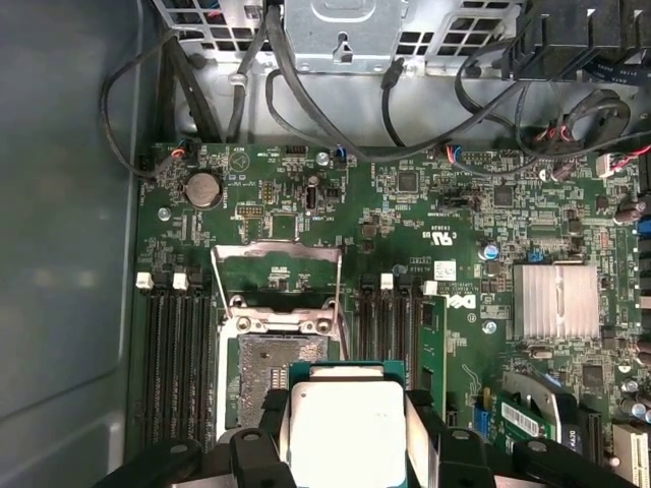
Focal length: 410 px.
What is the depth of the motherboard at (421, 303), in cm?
24.3
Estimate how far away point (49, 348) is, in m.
0.17
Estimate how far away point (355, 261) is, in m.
0.24
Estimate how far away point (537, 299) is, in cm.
22.9
